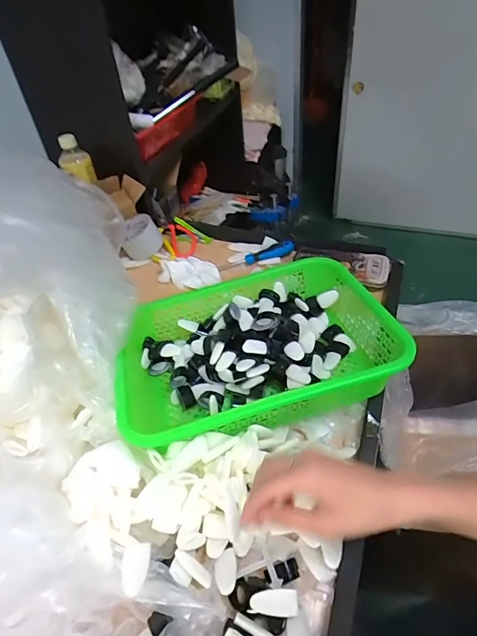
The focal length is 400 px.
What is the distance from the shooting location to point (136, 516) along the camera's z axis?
0.41 m

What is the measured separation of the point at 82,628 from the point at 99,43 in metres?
0.92

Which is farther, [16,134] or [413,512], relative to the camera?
[16,134]

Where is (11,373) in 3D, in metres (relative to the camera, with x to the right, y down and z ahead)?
(-0.244, 0.059, 0.433)

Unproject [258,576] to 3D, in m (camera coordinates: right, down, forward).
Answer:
(0.020, 0.263, 0.410)

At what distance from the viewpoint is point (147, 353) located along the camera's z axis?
0.61m

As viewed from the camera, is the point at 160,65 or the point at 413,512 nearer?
the point at 413,512

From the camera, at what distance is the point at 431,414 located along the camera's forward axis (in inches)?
27.24

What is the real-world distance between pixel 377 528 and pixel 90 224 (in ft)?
1.48

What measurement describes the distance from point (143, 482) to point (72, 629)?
0.14m

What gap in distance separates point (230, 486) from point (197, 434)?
64 mm

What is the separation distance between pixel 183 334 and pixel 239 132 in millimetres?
1105

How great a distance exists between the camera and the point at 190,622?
1.196ft

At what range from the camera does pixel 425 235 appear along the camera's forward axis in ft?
6.38

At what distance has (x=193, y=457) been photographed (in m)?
0.45

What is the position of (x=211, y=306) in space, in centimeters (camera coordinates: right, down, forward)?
(-4.5, -1.8, 65.8)

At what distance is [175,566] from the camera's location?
391mm

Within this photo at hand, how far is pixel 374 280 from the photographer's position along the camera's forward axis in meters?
0.71

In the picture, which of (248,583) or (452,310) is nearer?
(248,583)

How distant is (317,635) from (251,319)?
0.36 metres

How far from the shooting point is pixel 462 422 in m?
0.67

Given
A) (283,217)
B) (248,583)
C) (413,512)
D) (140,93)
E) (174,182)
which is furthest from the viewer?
(283,217)

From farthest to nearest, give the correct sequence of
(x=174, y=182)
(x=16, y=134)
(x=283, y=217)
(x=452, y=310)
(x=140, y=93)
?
(x=283, y=217), (x=174, y=182), (x=140, y=93), (x=16, y=134), (x=452, y=310)
